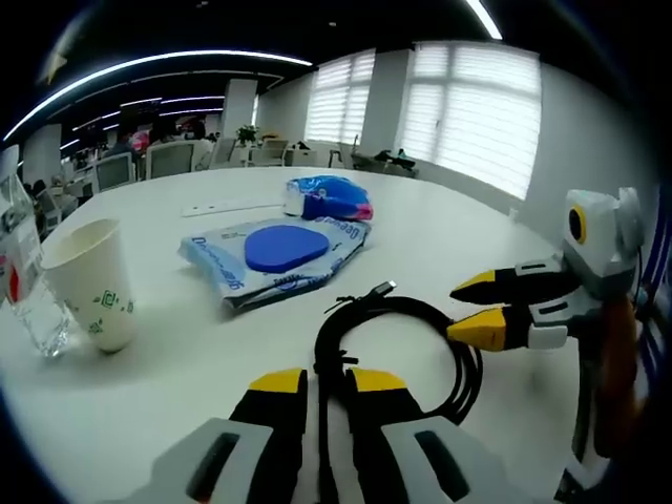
(1) How far away from the viewer does the spot at pixel (395, 103) sit? Answer in a sentence.
Solution: The distance between the lens and the spot at pixel (395, 103) is 229.3 cm.
(2) How far is the spot at pixel (443, 123) from me, looking through this camera? Answer in a sentence.
Solution: The range from the camera to the spot at pixel (443, 123) is 188.7 cm.
(3) How much is the distance from the spot at pixel (311, 184) to the spot at pixel (269, 340)? Answer in a sentence.
Solution: Going straight from the spot at pixel (311, 184) to the spot at pixel (269, 340) covers 27.6 cm.
(4) What distance is the spot at pixel (311, 184) from the camera at? Answer in a sentence.
Solution: The spot at pixel (311, 184) lies at roughly 35.3 cm from the camera.
(5) Camera-to-spot at pixel (305, 182) range? Answer in a sentence.
Solution: The spot at pixel (305, 182) is at a depth of 35.1 cm.
(6) Tell me if the spot at pixel (428, 189) is farther away than the spot at pixel (205, 297).
Solution: yes
(7) Find the depth of the spot at pixel (269, 340). Answer in a sentence.
Solution: Relative to the camera, the spot at pixel (269, 340) sits at a depth of 15.4 cm.
